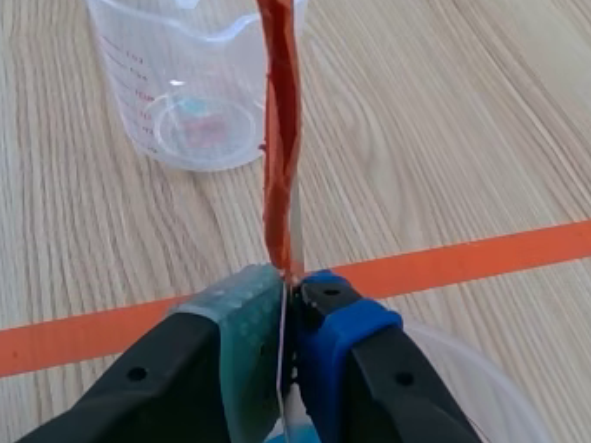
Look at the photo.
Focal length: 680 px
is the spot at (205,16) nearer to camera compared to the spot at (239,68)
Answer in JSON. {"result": false}
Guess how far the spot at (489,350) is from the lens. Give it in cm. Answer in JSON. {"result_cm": 27.4}
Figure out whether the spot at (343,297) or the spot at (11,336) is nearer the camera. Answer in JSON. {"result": "spot at (343,297)"}
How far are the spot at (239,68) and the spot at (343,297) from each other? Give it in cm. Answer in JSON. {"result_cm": 17.7}
